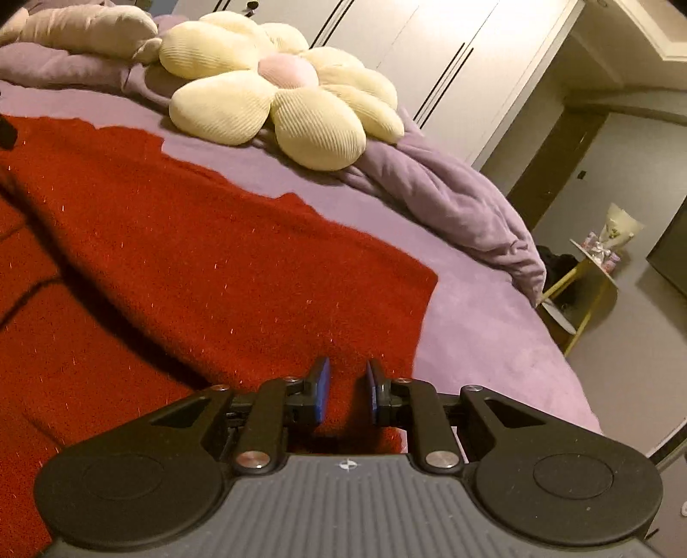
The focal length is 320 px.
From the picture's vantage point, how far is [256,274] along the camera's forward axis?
161 mm

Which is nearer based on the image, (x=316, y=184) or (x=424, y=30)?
(x=316, y=184)

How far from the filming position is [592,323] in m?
1.62

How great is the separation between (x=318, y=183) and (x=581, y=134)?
3.36 metres

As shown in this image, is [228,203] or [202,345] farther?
[228,203]

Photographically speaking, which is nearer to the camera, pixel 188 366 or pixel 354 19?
pixel 188 366

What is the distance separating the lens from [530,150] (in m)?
3.05

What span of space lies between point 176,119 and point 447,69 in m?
1.80

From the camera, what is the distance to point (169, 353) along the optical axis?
0.11 metres

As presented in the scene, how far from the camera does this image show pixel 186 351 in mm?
111

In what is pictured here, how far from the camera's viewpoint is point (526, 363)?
321mm

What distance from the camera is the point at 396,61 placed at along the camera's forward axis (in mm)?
1557

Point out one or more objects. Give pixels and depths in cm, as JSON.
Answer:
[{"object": "purple bed cover", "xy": [481, 326], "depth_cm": 33.6}, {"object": "cream flower-shaped cushion", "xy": [279, 90], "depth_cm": 48.2}]

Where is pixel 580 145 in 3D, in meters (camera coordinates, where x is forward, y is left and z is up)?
(2.299, -2.290, 1.428)

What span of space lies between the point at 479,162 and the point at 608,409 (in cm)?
170.7

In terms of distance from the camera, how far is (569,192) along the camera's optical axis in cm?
230.7

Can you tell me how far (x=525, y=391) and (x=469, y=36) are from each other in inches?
81.99

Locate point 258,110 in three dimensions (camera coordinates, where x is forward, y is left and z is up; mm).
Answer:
(443, 145, 290)
